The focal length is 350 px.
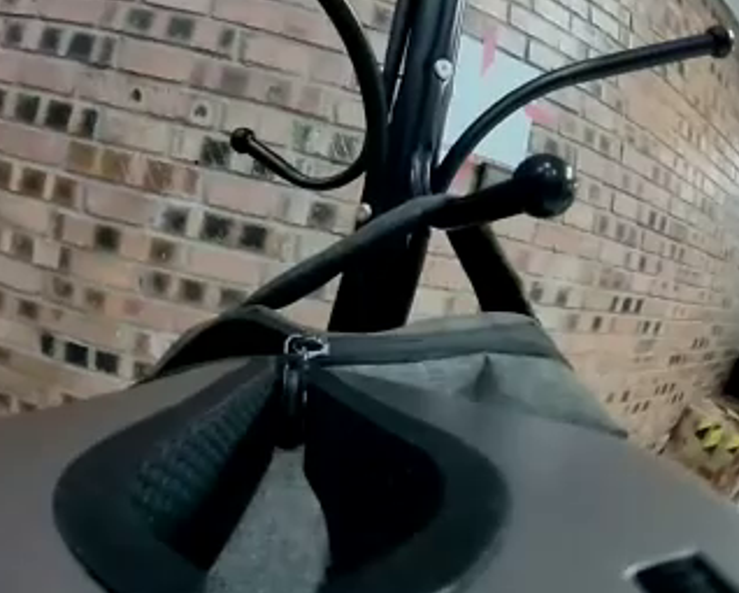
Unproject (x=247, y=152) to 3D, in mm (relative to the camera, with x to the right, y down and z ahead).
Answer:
(-93, -109, 242)

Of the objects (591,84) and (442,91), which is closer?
(442,91)

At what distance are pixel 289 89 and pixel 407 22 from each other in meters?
0.355

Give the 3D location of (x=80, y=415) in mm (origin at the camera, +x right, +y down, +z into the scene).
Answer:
(-60, 30, 62)

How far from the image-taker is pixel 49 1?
28.1cm

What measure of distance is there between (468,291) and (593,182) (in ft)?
1.329

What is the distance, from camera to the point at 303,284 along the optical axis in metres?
0.153

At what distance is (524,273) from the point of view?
763mm

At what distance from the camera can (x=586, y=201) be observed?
762mm

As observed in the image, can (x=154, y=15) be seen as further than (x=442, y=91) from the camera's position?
Yes

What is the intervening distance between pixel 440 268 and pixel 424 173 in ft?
1.612

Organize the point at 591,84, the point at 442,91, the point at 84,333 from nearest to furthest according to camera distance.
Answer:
the point at 442,91 < the point at 84,333 < the point at 591,84

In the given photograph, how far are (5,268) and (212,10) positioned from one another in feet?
1.939

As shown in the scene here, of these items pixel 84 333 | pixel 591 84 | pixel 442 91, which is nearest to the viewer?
pixel 442 91

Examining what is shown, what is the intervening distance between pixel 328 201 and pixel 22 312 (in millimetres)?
604

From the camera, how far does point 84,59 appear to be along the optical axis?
348mm

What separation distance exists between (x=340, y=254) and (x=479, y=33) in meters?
0.650

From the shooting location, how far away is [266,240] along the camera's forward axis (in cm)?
56.0

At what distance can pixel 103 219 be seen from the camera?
45.8 centimetres

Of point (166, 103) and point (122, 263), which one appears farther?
point (122, 263)

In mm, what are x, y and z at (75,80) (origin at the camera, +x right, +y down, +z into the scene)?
(-462, -319, 356)

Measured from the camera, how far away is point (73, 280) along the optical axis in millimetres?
476

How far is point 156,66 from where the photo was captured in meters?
0.396
